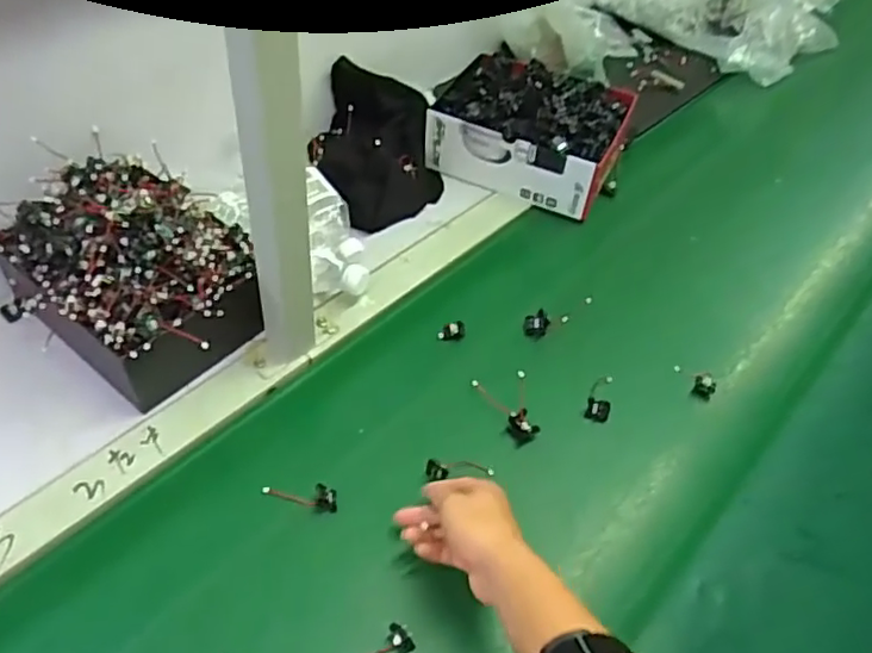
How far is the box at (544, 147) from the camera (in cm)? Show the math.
Opposite edges: (435, 100), (617, 160)
Actual span ≈ 26.6 cm
Span in the image = √((617 - 435)² + (160 - 100)²) = 192 px
Focal length ≈ 710 px
Distance from the camera = focal length × actual span / span in the image = 710 × 26.6 / 192 = 98.4 cm
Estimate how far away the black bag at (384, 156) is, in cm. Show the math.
Opposite edges: (367, 70), (367, 234)
Actual span ≈ 21.8 cm
Span in the image = 234 - 70 = 164 px
Distance from the camera = focal length × actual span / span in the image = 710 × 21.8 / 164 = 94.4 cm
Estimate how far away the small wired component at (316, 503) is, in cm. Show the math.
Opposite edges: (263, 487), (337, 510)
Actual span ≈ 6.9 cm
Span in the image = √((337 - 263)² + (510 - 487)²) = 77 px
Distance from the camera = focal length × actual span / span in the image = 710 × 6.9 / 77 = 63.6 cm
